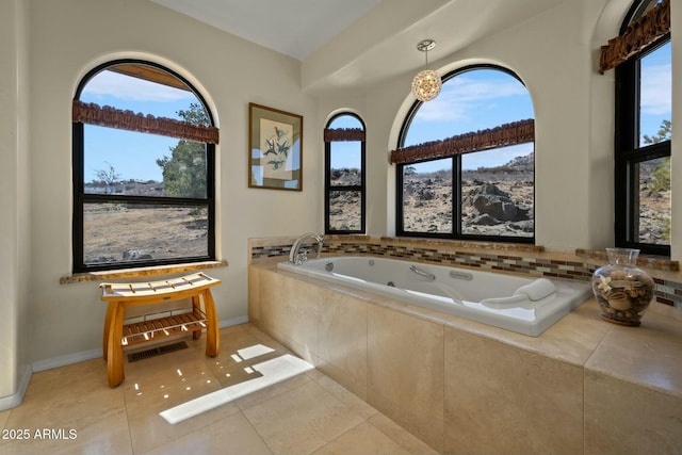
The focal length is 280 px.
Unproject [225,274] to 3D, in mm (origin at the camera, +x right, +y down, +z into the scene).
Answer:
(-1073, 435, 2609)

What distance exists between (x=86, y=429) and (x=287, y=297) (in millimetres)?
1228

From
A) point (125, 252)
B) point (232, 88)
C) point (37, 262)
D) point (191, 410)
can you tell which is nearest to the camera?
point (191, 410)

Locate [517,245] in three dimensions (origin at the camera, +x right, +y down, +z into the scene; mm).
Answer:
(1317, 135, 2100)

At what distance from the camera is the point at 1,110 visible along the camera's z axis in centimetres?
141

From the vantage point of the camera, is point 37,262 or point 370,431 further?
point 37,262

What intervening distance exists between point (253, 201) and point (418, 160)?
5.57ft

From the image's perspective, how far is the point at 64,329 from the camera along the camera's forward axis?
75.8 inches

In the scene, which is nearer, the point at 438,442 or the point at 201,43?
the point at 438,442

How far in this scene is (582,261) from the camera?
5.91 feet

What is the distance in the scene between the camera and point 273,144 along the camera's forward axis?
9.46ft

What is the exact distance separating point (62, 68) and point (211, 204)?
1.30 meters

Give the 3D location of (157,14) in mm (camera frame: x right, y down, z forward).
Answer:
(-1459, -1692, 2232)

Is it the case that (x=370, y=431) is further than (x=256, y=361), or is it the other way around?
(x=256, y=361)

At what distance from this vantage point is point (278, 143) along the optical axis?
2924mm

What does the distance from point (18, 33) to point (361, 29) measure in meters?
2.19

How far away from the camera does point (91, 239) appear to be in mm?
2084

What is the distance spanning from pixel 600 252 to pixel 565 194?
0.42 m

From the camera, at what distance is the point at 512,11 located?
75.2 inches

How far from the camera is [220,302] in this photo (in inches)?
101

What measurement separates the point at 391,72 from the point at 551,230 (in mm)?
1947

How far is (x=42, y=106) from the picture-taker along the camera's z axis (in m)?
1.83

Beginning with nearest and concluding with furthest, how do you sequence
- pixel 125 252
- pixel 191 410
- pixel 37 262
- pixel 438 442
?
pixel 438 442 < pixel 191 410 < pixel 37 262 < pixel 125 252
